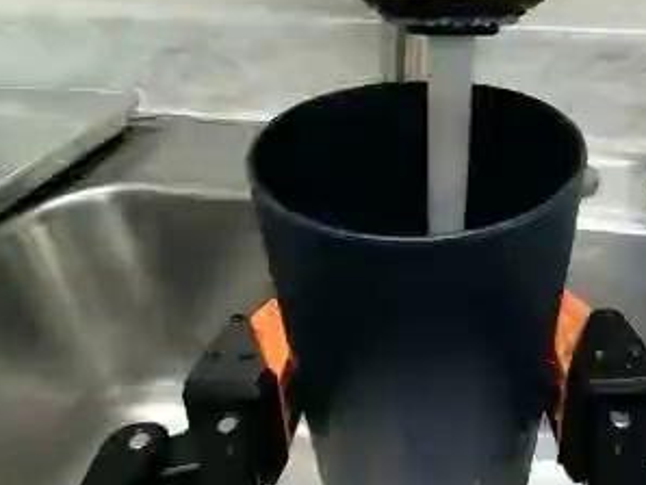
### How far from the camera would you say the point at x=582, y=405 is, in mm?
It's roughly 121 millimetres from the lens.

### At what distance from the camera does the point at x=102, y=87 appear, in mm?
Close to 527 millimetres.

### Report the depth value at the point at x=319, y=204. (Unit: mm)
It's 156 millimetres away.

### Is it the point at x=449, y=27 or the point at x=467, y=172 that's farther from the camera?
The point at x=467, y=172 sits farther back.

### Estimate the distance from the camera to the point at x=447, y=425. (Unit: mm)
Roughly 115 millimetres.

